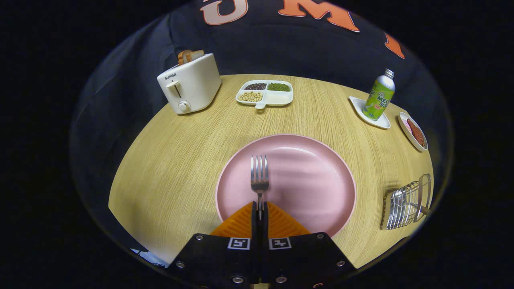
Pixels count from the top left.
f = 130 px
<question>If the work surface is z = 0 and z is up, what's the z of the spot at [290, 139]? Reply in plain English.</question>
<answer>The spot at [290, 139] is 2.3 cm above the work surface.</answer>
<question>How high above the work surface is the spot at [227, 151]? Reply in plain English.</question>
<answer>Relative to the work surface, the height of the spot at [227, 151] is 0.0 cm.</answer>
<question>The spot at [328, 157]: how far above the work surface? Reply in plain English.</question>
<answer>The spot at [328, 157] is 1.6 cm above the work surface.</answer>
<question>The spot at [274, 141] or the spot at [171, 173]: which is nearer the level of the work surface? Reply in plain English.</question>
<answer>The one that's lower is the spot at [171, 173].</answer>
